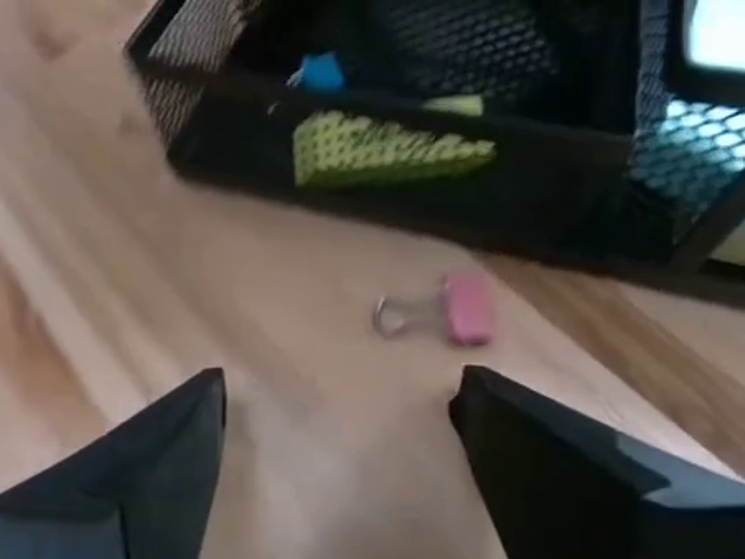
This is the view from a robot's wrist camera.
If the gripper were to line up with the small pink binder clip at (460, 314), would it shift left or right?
Right, I think.
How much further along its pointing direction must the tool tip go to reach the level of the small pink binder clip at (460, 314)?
0.7 in.
